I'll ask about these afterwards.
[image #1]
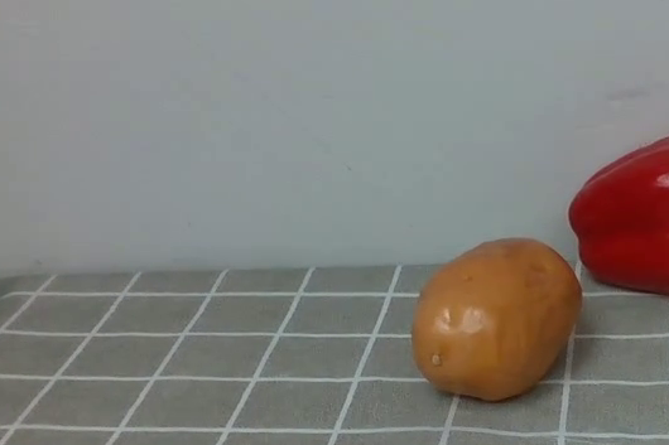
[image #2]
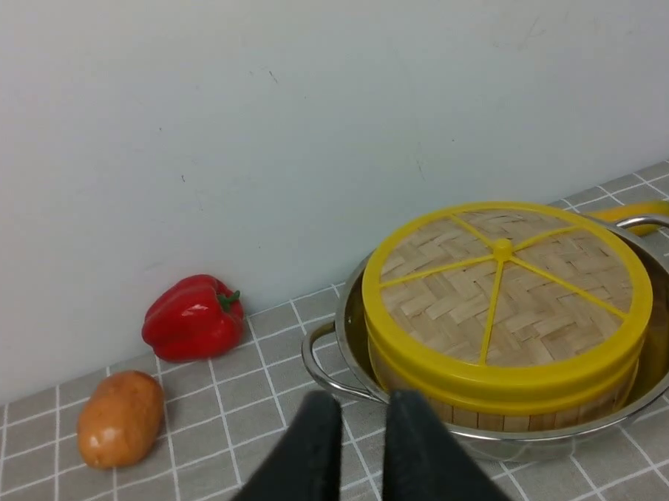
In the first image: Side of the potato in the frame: right.
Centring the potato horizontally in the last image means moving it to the right.
